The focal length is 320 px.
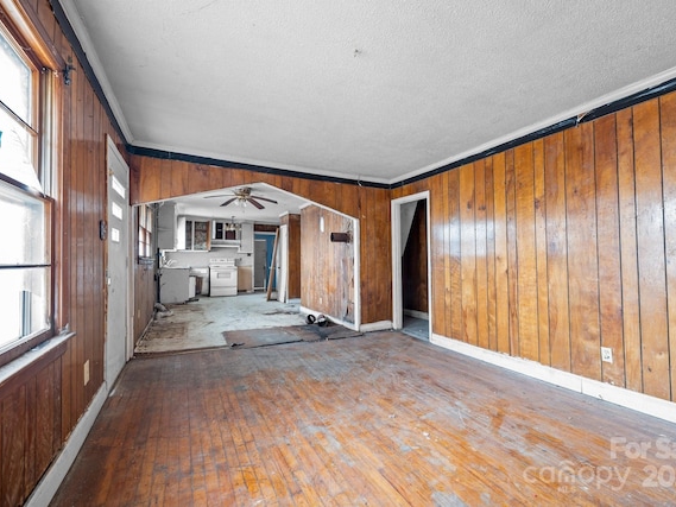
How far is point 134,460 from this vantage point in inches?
71.9

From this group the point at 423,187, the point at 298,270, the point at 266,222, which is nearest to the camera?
the point at 423,187

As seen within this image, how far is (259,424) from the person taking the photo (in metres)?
2.19

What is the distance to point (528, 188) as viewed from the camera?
3010mm

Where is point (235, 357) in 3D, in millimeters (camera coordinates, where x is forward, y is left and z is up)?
(3693, 1158, -1200)

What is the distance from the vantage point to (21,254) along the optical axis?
140 centimetres

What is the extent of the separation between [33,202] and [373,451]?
212 cm

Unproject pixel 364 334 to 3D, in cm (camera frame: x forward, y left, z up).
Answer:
(475, -41, -122)

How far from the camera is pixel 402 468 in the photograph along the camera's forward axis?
1679 millimetres

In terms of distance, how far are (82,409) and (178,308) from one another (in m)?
5.86

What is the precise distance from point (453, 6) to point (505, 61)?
65 cm

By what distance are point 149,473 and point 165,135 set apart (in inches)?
118

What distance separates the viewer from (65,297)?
171 cm

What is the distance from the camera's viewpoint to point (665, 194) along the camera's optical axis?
209 centimetres

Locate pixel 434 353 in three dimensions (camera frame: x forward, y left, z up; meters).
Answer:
(3.76, -1.17, -1.20)

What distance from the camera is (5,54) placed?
4.34 feet

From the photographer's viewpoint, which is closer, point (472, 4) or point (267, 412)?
point (472, 4)

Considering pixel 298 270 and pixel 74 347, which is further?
pixel 298 270

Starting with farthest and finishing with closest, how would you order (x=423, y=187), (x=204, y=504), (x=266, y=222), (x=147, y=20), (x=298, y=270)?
1. (x=266, y=222)
2. (x=298, y=270)
3. (x=423, y=187)
4. (x=147, y=20)
5. (x=204, y=504)

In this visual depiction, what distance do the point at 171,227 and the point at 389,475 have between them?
252 inches

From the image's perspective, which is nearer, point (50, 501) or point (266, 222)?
point (50, 501)

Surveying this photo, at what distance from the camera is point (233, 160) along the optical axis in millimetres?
4067

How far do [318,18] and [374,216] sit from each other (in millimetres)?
3515
